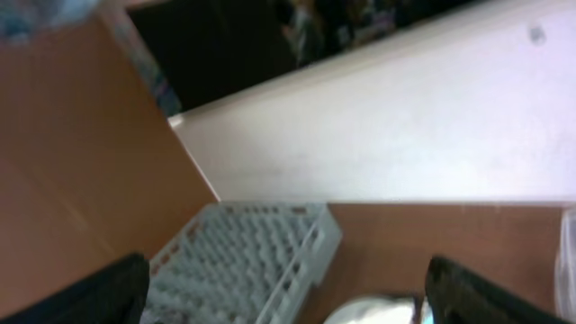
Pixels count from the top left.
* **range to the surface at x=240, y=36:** 78.0 centimeters
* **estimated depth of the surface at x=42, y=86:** 79.1 centimeters
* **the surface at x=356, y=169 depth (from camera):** 76.7 centimeters
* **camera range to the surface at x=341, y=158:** 77.2 centimeters
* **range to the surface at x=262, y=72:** 78.7 centimeters
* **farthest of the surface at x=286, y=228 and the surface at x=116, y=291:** The surface at x=286, y=228
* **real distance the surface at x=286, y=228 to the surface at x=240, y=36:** 52.7 centimeters
